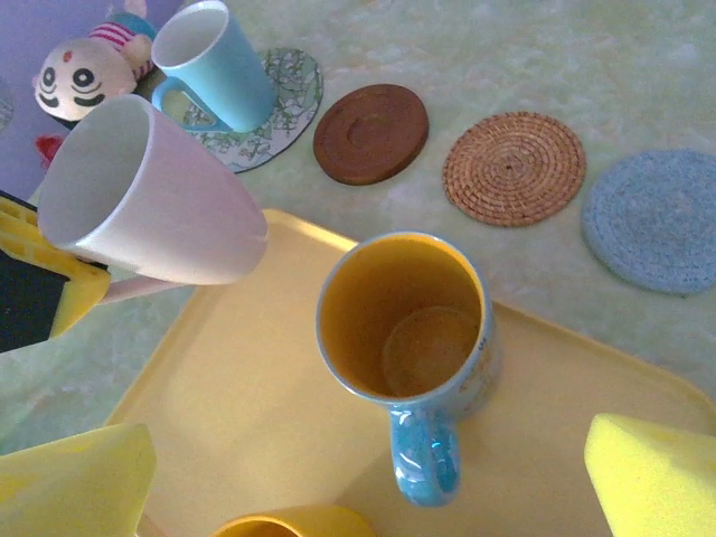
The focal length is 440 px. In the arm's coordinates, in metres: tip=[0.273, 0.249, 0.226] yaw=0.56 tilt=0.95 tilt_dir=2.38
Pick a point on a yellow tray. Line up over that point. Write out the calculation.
Yellow tray: at (257, 431)
Spot straight below the gripper: (479, 474)
Offset right in the image ≈ -0.159 m
Offset up in the image ≈ 0.033 m
Image right, in the arm's axes = (cos(yaw), sin(yaw)) = (cos(0.56), sin(0.56)) = (0.847, 0.531)
Image up, in the arm's axes = (-sin(yaw), cos(yaw)) = (-0.531, 0.847)
Move = offset right × image right + offset up × image up = -0.159 × (0.847, 0.531) + 0.033 × (-0.531, 0.847) = (-0.152, -0.056) m
New position = tip + move = (0.273, 0.249) + (-0.152, -0.056) = (0.121, 0.193) m
Length of the move = √((-0.152)² + (-0.056)²) = 0.162 m
Lined up to begin with (within 0.02 m)? 0.162 ≥ 0.02, so no
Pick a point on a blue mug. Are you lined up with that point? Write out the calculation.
Blue mug: at (406, 324)
Spot straight below the gripper: (479, 474)
Offset right in the image ≈ -0.037 m
Offset up in the image ≈ 0.097 m
Image right, in the arm's axes = (cos(yaw), sin(yaw)) = (cos(0.56), sin(0.56)) = (0.847, 0.531)
Image up, in the arm's axes = (-sin(yaw), cos(yaw)) = (-0.531, 0.847)
Move = offset right × image right + offset up × image up = -0.037 × (0.847, 0.531) + 0.097 × (-0.531, 0.847) = (-0.083, 0.063) m
New position = tip + move = (0.273, 0.249) + (-0.083, 0.063) = (0.190, 0.312) m
Length of the move = √((-0.083)² + 0.063²) = 0.104 m
Lined up (within 0.02 m)? 0.104 ≥ 0.02, so no
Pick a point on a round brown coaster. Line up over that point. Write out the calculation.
Round brown coaster: at (516, 167)
Spot straight below the gripper: (479, 474)
Offset right in the image ≈ 0.060 m
Offset up in the image ≈ 0.218 m
Image right, in the arm's axes = (cos(yaw), sin(yaw)) = (cos(0.56), sin(0.56)) = (0.847, 0.531)
Image up, in the arm's axes = (-sin(yaw), cos(yaw)) = (-0.531, 0.847)
Move = offset right × image right + offset up × image up = 0.060 × (0.847, 0.531) + 0.218 × (-0.531, 0.847) = (-0.065, 0.217) m
New position = tip + move = (0.273, 0.249) + (-0.065, 0.217) = (0.208, 0.466) m
Length of the move = √((-0.065)² + 0.217²) = 0.227 m
Lined up to begin with (within 0.02 m)? 0.227 ≥ 0.02, so no
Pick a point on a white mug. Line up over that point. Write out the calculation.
White mug: at (138, 200)
Spot straight below the gripper: (479, 474)
Offset right in the image ≈ -0.108 m
Offset up in the image ≈ 0.103 m
Image right, in the arm's axes = (cos(yaw), sin(yaw)) = (cos(0.56), sin(0.56)) = (0.847, 0.531)
Image up, in the arm's axes = (-sin(yaw), cos(yaw)) = (-0.531, 0.847)
Move = offset right × image right + offset up × image up = -0.108 × (0.847, 0.531) + 0.103 × (-0.531, 0.847) = (-0.146, 0.030) m
New position = tip + move = (0.273, 0.249) + (-0.146, 0.030) = (0.127, 0.279) m
Length of the move = √((-0.146)² + 0.030²) = 0.149 m
Lined up to begin with (within 0.02 m)? 0.149 ≥ 0.02, so no
